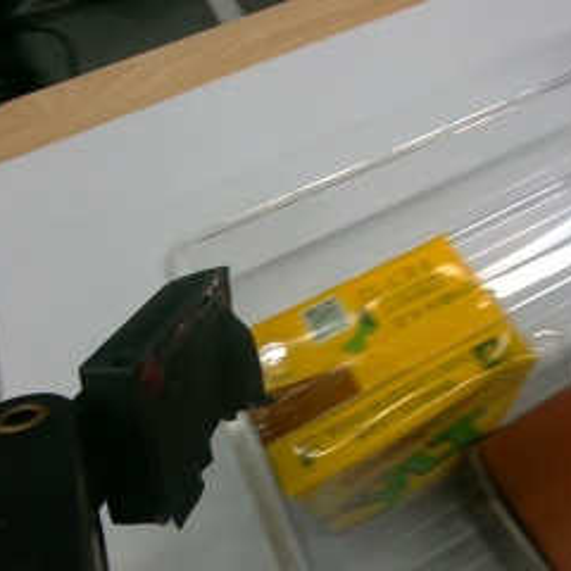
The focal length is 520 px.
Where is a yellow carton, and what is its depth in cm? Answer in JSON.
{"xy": [396, 358], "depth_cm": 11.8}
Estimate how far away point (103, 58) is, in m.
1.411
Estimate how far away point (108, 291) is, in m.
0.270
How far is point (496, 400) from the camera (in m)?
0.133
